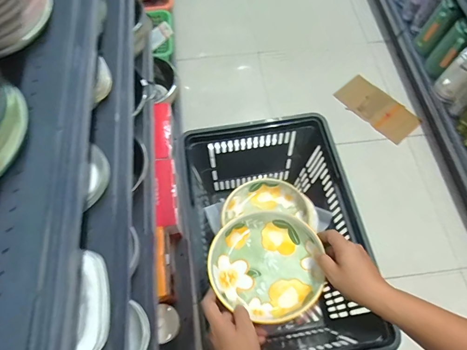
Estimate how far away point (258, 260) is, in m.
0.486
